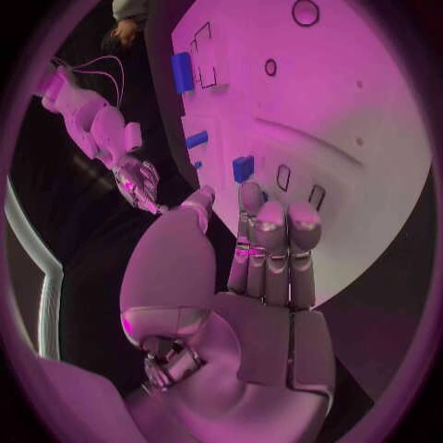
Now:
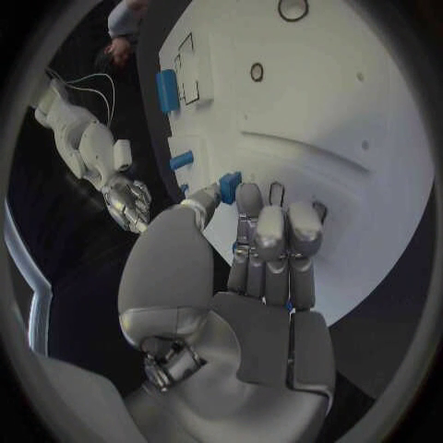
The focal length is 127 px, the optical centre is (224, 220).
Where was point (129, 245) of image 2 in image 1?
[141, 222]
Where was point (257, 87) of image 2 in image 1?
[271, 80]
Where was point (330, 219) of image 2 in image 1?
[328, 201]
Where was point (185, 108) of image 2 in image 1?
[200, 90]
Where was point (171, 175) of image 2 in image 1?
[184, 153]
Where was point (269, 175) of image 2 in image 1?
[277, 159]
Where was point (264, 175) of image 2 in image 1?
[273, 159]
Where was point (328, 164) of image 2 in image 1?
[328, 154]
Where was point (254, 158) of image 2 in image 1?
[265, 142]
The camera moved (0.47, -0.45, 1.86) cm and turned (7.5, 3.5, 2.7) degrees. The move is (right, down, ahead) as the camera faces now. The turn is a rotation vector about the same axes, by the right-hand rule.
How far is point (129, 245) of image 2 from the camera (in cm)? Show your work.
In image 1: (141, 222)
Lens distortion: too large to triangulate
Estimated depth ~ 107.7 cm
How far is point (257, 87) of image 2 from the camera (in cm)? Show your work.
In image 1: (271, 80)
Lens distortion: too large to triangulate
Estimated depth ~ 7.4 cm
